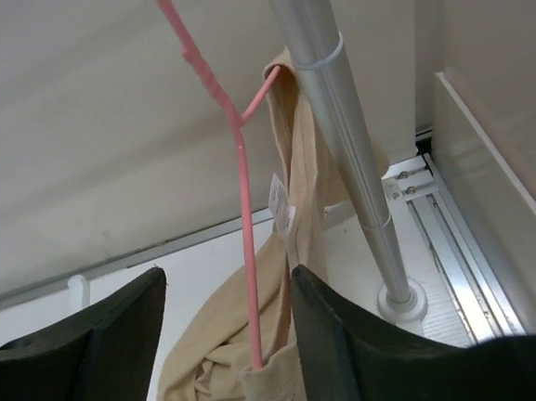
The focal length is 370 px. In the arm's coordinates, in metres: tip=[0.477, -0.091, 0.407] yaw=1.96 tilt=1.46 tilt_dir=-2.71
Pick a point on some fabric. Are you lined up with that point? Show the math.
Fabric: at (211, 389)
Going straight down, the gripper lands at: (356, 398)
Error right in the picture ≈ -0.184 m
Error up in the picture ≈ 0.019 m
Picture right, in the arm's axes = (cos(yaw), sin(yaw)) = (cos(1.96), sin(1.96)) = (-0.379, 0.925)
Picture up, in the arm's axes = (-sin(yaw), cos(yaw)) = (-0.925, -0.379)
Move = error right * picture right + error up * picture up = -0.184 * (-0.379, 0.925) + 0.019 * (-0.925, -0.379) = (0.052, -0.177) m
Goal = tip + move = (0.477, -0.091) + (0.052, -0.177) = (0.529, -0.268) m
Distance to move = sqrt(0.052^2 + (-0.177)^2) = 0.184 m
Lined up (within 0.02 m)? 0.184 >= 0.02, so no
